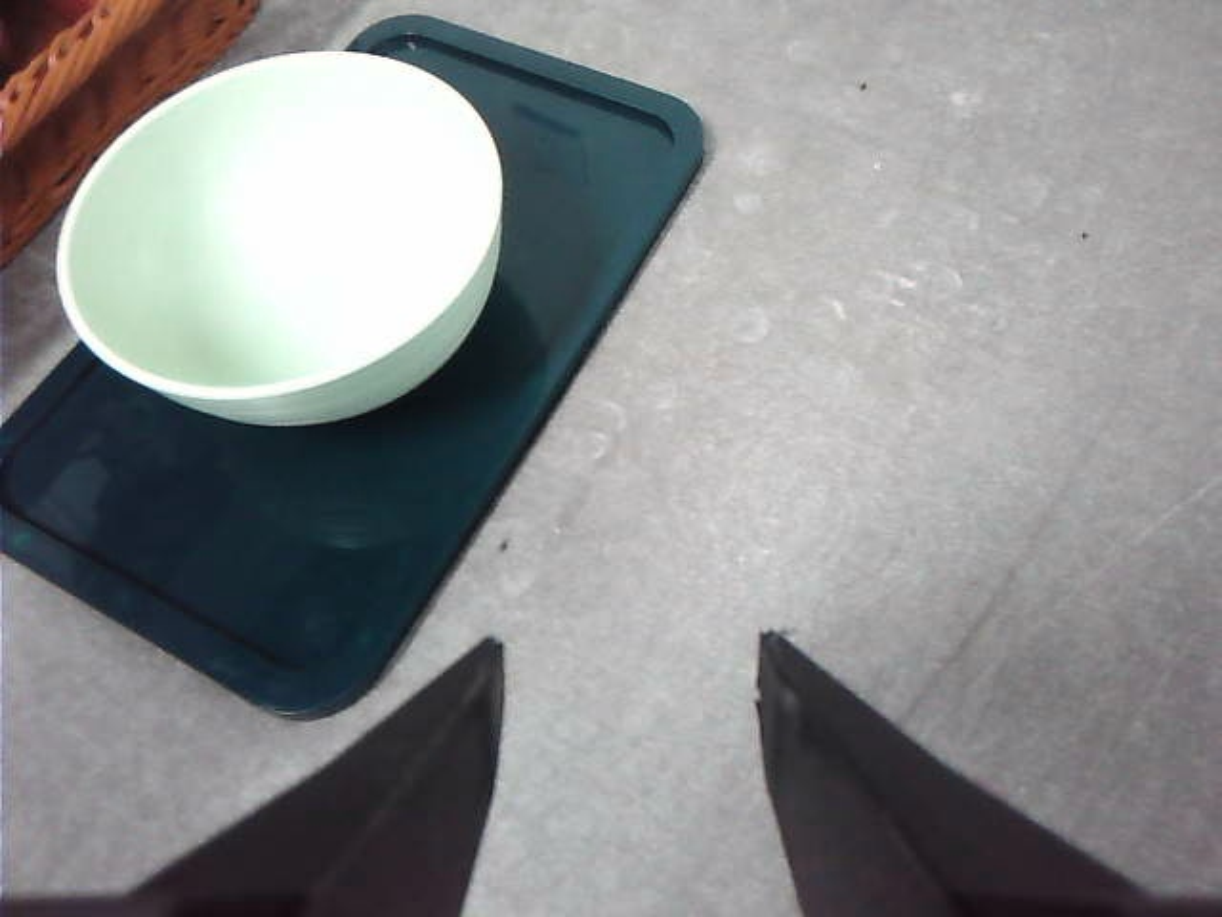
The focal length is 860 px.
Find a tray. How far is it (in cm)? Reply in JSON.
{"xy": [277, 558], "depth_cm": 27.5}
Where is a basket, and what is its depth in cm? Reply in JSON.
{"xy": [128, 52], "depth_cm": 33.1}
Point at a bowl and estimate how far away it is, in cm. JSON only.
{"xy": [281, 243], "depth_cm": 31.0}
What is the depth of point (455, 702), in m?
0.103
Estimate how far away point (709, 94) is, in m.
0.361
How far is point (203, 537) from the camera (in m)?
0.279
